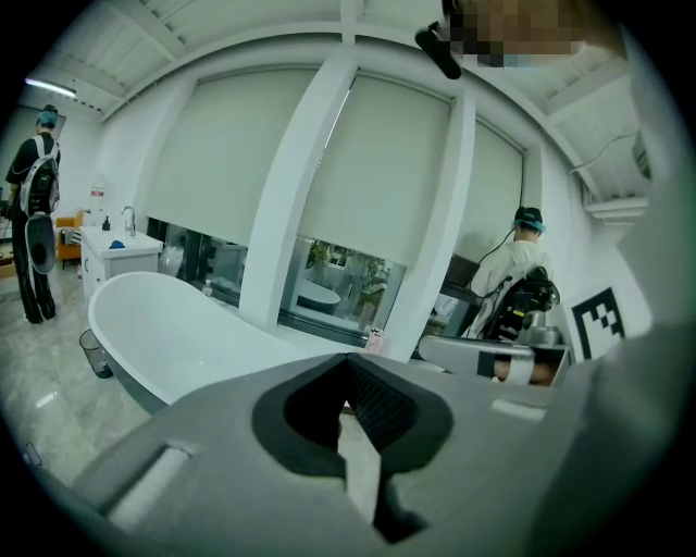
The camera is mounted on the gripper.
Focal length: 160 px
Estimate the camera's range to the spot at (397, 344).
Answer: 101.1 centimetres
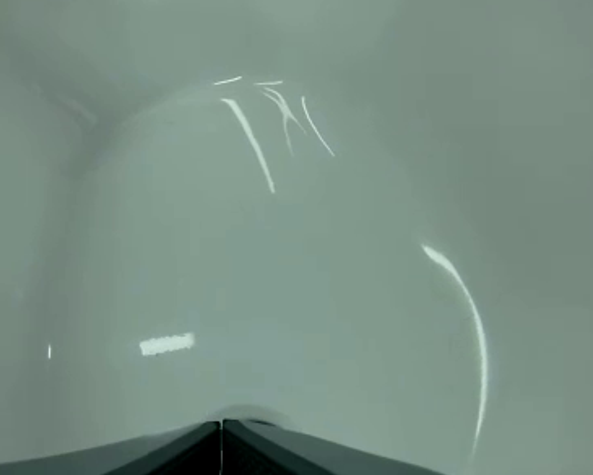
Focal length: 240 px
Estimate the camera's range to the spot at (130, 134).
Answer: 44.2 centimetres
